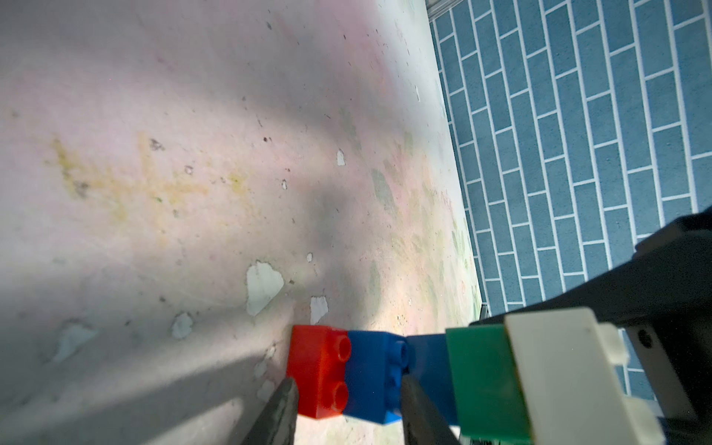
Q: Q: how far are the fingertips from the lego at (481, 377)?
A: 4.6 centimeters
